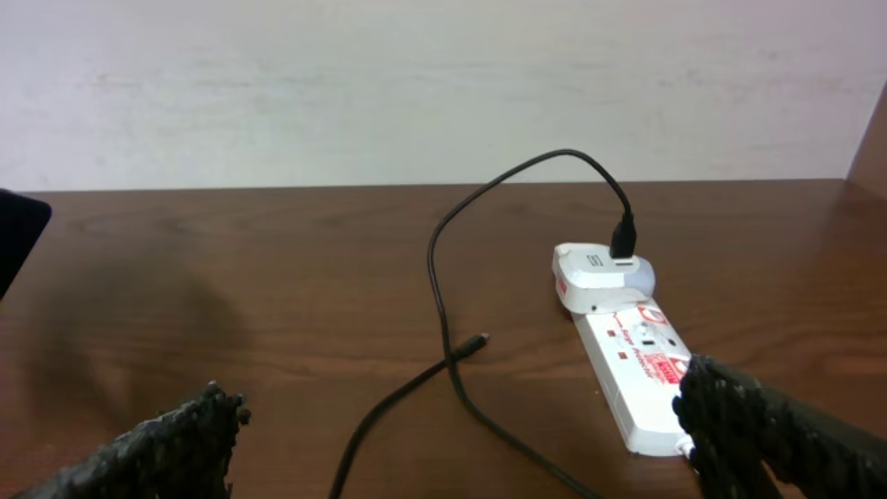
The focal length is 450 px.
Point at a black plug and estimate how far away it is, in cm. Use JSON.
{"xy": [624, 241], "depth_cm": 33.8}
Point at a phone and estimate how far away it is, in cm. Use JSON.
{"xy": [25, 214], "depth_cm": 24.2}
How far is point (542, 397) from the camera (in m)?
0.303
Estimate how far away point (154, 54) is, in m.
0.532
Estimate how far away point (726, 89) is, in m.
0.544
